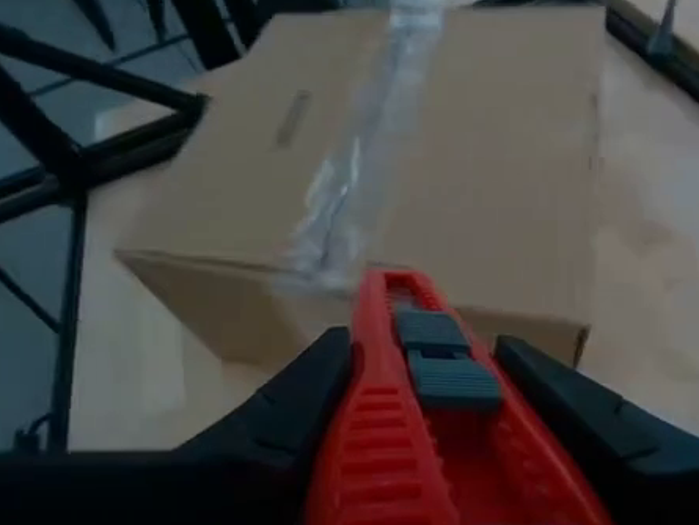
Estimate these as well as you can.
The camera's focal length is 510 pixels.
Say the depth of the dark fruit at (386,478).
dark fruit not found
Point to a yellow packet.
not in view
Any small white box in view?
no
how far is it the point at (525,368) to the point at (556,60)
13.6 inches
